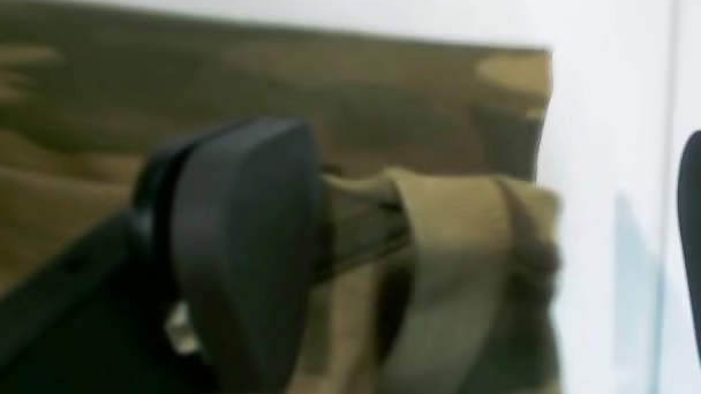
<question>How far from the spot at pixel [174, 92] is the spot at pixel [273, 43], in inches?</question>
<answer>approx. 1.1 in</answer>
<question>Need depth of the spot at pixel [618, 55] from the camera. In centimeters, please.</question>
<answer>approx. 15.5 cm</answer>
